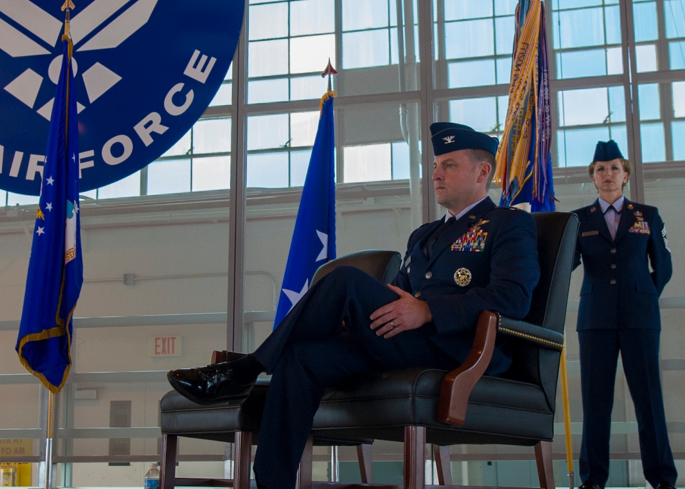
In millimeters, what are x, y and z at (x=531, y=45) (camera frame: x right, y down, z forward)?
(869, -920, 4645)

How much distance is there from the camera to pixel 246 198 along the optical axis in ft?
18.9

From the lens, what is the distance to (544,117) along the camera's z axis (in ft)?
15.3

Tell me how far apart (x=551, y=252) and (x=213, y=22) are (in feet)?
12.7

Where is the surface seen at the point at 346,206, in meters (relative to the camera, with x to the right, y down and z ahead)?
(0.02, -0.21, 5.63)

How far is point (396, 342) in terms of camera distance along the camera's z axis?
2.35 m

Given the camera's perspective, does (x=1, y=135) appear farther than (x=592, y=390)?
Yes

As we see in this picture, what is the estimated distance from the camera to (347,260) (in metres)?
3.31

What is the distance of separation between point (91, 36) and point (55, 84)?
15.0 inches

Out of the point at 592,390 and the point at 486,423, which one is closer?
the point at 486,423

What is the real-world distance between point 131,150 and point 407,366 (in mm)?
3868

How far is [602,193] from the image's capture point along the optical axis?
172 inches

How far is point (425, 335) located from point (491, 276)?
223mm

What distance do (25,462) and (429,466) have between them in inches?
89.6

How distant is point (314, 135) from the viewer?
5.82 meters

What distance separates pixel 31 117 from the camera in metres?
6.00

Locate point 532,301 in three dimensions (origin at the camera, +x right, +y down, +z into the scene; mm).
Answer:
(480, 142, 2591)

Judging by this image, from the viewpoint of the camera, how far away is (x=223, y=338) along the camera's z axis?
18.4 feet

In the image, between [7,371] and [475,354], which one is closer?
[475,354]

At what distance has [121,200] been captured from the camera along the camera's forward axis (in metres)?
5.84

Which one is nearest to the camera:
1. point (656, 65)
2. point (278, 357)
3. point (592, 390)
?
point (278, 357)

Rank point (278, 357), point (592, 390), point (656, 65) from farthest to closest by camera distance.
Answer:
point (656, 65), point (592, 390), point (278, 357)

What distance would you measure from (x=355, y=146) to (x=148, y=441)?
2021mm
